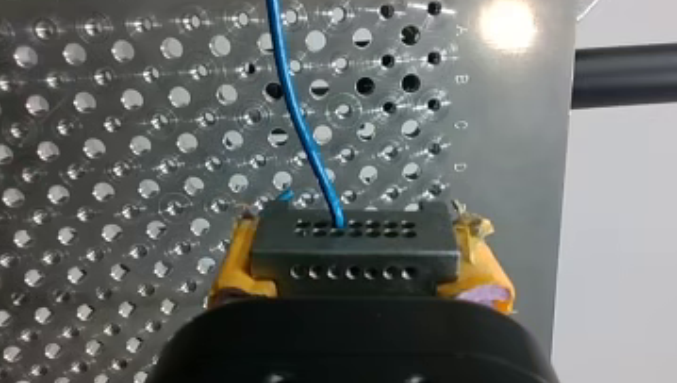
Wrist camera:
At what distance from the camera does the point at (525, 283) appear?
28.3 cm

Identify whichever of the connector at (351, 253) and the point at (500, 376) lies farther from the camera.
the connector at (351, 253)

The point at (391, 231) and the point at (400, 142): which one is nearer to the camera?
the point at (391, 231)

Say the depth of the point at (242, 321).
8.4 cm

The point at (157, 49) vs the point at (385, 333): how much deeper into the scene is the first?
16.1 cm

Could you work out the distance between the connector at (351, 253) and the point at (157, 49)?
16.4 cm

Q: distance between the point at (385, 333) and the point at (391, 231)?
4.6 cm

